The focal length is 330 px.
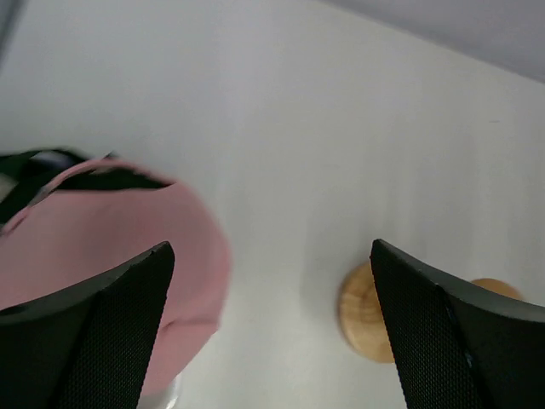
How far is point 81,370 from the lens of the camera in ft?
0.261

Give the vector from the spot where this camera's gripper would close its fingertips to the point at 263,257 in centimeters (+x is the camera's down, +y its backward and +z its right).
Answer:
(5.9, -35.6, -1.6)

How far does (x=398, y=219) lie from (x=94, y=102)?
51.6 cm

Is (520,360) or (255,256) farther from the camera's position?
(255,256)

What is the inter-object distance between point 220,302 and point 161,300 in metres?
0.159

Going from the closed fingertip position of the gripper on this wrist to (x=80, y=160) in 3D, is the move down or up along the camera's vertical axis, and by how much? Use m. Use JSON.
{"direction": "up", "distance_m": 0.060}

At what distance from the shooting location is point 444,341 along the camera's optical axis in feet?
0.285

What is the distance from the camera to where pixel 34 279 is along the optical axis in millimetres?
228

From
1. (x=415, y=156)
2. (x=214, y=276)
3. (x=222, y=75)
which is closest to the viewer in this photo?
(x=214, y=276)

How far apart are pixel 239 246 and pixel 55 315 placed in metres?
0.430

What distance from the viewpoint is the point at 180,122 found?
508 mm

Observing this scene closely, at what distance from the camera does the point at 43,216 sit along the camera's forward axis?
0.231m

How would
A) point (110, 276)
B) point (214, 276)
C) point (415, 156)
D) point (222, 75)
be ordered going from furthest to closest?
point (415, 156) → point (222, 75) → point (214, 276) → point (110, 276)

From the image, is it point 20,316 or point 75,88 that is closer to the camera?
point 20,316

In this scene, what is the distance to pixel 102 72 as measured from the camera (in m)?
0.492

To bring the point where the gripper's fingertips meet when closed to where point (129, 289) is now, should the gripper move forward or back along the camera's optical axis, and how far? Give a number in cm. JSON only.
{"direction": "back", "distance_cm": 4.4}

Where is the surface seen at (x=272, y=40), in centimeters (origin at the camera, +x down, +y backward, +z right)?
(-28.8, -57.2, -0.6)

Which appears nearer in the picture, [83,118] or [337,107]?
[83,118]

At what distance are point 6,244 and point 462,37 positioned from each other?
31.03 inches

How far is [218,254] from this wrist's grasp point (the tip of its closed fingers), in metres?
0.149

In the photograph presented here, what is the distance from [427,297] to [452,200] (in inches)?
23.14

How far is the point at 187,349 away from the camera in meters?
0.265

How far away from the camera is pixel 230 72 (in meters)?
0.542

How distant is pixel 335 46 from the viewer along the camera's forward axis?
60.3 cm

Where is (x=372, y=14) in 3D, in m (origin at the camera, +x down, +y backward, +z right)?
(-0.368, -0.632, 0.186)

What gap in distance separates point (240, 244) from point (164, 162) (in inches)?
6.55

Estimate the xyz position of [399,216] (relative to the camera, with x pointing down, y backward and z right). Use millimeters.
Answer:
(15, -577, 216)
